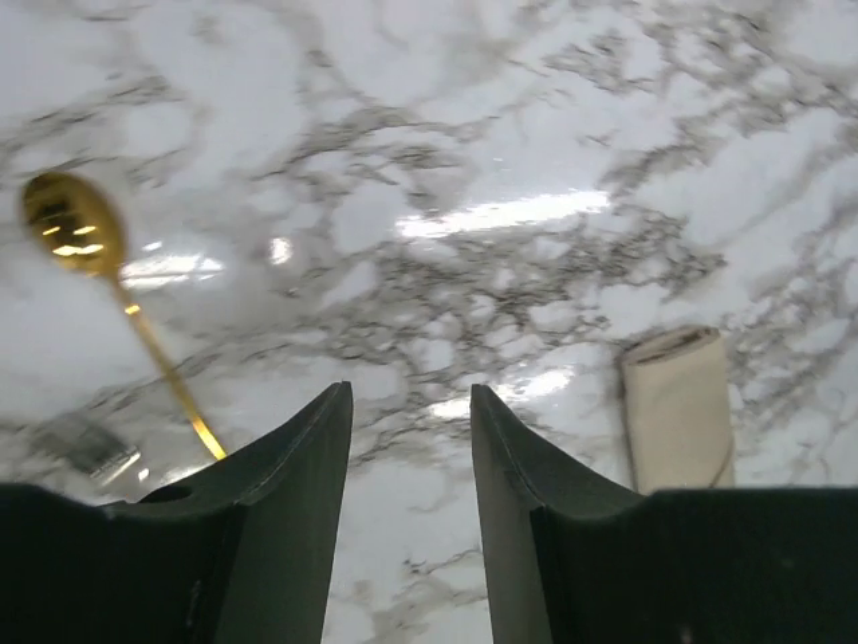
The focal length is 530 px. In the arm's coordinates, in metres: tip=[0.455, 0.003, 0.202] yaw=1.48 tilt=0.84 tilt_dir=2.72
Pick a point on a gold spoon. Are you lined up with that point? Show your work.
Gold spoon: at (73, 220)
Where the gripper would land if lowered vertically: (321, 334)
Error right in the image ≈ -0.121 m
Error up in the image ≈ 0.062 m
Image right, in the arm's axes = (cos(yaw), sin(yaw)) = (cos(1.48), sin(1.48)) = (0.091, 0.996)
Image up, in the arm's axes = (-sin(yaw), cos(yaw)) = (-0.996, 0.091)
Move = error right · image right + error up · image up = -0.121 · (0.091, 0.996) + 0.062 · (-0.996, 0.091) = (-0.073, -0.115) m
Goal = tip + move = (0.455, 0.003) + (-0.073, -0.115) = (0.382, -0.112) m
Distance to move = √((-0.073)² + (-0.115)²) = 0.136 m
Lined up (within 0.02 m)? 0.136 ≥ 0.02, so no
